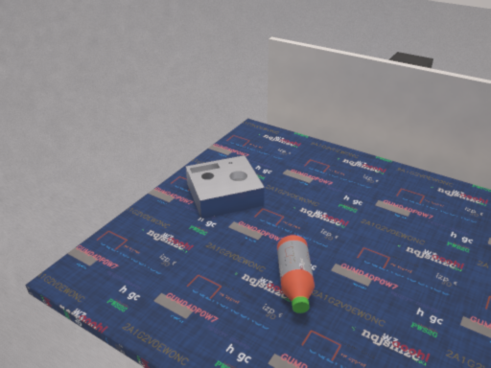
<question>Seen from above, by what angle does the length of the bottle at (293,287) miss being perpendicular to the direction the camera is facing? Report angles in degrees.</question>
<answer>89</answer>
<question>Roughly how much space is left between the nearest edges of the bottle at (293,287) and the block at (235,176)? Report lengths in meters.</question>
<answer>0.17</answer>
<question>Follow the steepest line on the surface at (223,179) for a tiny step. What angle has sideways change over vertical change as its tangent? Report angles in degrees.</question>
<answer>89</answer>
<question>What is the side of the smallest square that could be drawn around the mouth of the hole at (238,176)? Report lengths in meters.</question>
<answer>0.04</answer>
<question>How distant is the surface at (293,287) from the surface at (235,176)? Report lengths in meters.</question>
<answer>0.39</answer>
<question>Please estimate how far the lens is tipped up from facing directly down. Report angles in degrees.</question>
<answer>54</answer>
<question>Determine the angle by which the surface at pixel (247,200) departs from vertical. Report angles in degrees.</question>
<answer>0</answer>
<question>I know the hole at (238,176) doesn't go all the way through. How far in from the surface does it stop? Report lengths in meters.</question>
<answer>0.02</answer>
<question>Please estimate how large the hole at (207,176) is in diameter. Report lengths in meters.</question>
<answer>0.03</answer>
